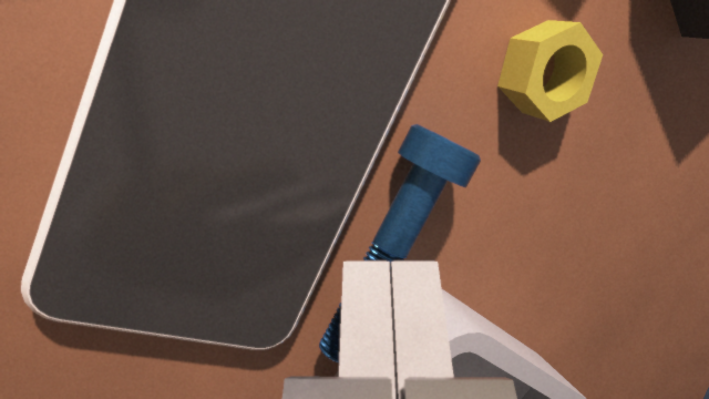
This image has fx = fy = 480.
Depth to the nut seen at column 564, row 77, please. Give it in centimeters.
15.7
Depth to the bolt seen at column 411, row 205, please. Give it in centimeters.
14.0
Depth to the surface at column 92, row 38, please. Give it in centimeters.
10.9
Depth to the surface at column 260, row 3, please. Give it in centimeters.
11.2
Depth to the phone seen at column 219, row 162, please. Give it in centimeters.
12.2
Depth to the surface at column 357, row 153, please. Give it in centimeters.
13.6
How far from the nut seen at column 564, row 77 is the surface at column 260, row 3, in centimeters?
10.1
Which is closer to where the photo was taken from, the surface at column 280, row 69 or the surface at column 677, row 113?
surface at column 280, row 69
